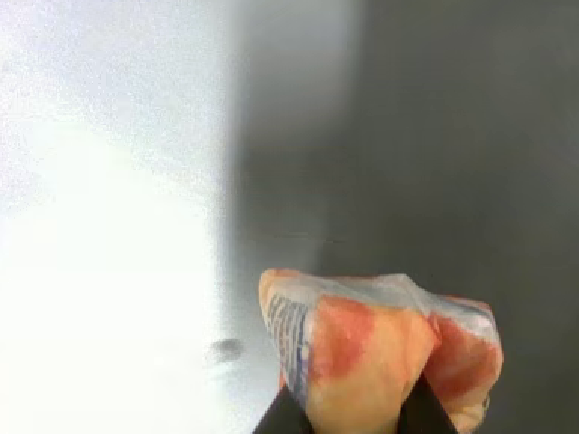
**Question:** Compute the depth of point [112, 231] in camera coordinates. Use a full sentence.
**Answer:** The z-distance from the camera to point [112, 231] is 13.4 cm.

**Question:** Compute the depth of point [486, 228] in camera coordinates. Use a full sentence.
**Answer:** The z-distance from the camera to point [486, 228] is 14.0 cm.

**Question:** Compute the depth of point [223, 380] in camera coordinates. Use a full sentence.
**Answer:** The z-distance from the camera to point [223, 380] is 14.1 cm.

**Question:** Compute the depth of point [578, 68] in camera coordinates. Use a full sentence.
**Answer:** The z-distance from the camera to point [578, 68] is 13.6 cm.

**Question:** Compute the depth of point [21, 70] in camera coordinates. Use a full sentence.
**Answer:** The z-distance from the camera to point [21, 70] is 12.7 cm.

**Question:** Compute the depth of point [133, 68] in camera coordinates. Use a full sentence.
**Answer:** The z-distance from the camera to point [133, 68] is 12.9 cm.

